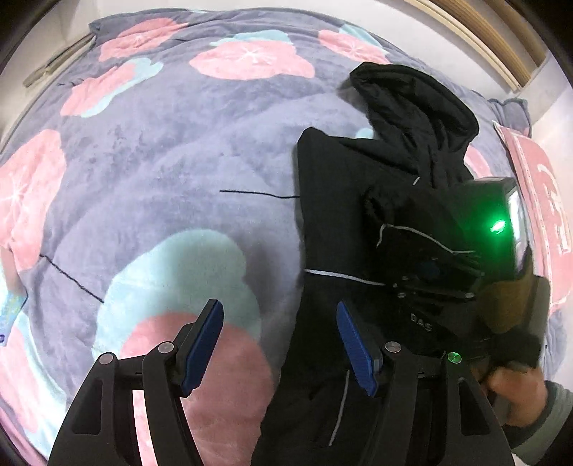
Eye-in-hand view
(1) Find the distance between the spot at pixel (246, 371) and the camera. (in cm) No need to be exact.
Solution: about 16 cm
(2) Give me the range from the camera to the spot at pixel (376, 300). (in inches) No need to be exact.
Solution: about 7 in
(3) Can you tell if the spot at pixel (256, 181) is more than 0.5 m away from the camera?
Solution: no
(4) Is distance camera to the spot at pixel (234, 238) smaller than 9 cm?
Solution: no
